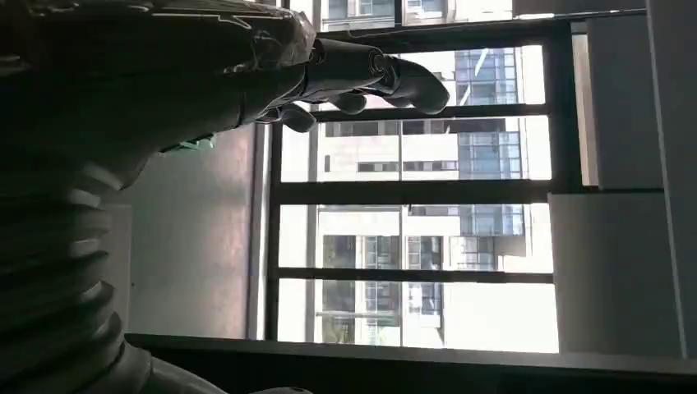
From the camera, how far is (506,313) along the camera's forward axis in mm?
2337

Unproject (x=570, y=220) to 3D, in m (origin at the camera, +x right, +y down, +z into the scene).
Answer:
(1.333, 0.140, 2.148)

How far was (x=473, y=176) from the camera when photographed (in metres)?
2.512

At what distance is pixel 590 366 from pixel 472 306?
2258 millimetres

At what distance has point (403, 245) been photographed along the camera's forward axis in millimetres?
2545

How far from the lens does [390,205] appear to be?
102.43 inches

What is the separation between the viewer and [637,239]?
2047mm

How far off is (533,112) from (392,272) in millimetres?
1509

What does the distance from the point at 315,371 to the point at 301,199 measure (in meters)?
2.395

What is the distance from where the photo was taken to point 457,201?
2.501 meters

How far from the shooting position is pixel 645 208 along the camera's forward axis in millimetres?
2074

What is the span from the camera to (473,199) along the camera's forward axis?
247.8 centimetres

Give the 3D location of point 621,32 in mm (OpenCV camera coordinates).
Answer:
(1714, -1062, 2224)

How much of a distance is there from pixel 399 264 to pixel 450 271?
1.191ft

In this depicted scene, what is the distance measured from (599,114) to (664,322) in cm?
126.4

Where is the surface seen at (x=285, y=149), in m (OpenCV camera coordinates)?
(-0.537, -0.375, 2.745)

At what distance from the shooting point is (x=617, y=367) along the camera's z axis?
11.71 inches

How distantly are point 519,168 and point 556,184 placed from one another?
0.819 ft
